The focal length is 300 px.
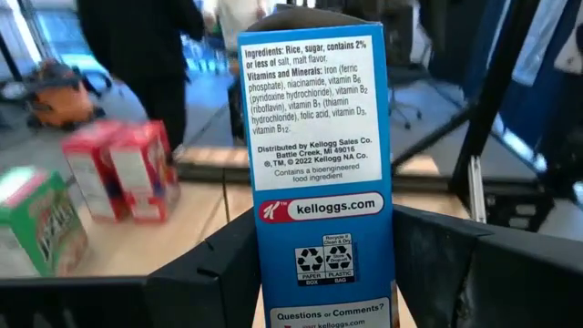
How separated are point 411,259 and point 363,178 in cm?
2.5

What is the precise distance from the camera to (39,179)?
276 millimetres

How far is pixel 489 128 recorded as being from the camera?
662 mm

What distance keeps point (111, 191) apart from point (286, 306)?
1.254ft

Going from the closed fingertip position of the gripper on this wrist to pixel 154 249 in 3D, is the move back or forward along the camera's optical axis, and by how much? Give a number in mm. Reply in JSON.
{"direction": "forward", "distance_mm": 257}

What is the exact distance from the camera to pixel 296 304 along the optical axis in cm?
8.8

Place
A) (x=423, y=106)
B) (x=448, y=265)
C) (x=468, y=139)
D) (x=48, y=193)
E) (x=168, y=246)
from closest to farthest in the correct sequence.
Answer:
(x=448, y=265) → (x=48, y=193) → (x=168, y=246) → (x=468, y=139) → (x=423, y=106)

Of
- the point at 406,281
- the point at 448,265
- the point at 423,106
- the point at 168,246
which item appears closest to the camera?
the point at 448,265

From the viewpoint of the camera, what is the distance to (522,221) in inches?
29.07

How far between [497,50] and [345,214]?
678mm

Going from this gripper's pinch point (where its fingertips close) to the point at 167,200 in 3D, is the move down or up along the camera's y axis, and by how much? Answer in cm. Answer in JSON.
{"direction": "down", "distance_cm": 2.8}

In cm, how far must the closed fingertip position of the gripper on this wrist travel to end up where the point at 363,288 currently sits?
3.0

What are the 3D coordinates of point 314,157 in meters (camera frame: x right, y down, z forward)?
(0.006, -0.003, 0.083)

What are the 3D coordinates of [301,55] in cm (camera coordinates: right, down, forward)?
(0.2, -3.0, 7.9)

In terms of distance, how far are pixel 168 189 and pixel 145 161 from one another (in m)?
0.068

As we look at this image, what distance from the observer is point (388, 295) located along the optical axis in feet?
0.289

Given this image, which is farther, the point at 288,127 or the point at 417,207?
the point at 417,207

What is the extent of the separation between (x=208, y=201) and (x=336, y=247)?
15.51 inches

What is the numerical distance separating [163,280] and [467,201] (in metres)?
0.818

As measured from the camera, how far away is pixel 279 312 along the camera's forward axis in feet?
0.290

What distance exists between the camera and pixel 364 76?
0.080 m

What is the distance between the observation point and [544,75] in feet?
8.916

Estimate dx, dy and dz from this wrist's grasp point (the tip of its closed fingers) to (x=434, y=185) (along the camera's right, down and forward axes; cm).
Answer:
(35.1, 2.7, 64.4)

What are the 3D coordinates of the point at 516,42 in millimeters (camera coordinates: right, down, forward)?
(420, -237, 552)

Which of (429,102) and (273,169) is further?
(429,102)

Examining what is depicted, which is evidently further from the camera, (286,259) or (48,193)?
(48,193)

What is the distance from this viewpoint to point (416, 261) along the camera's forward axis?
0.247ft
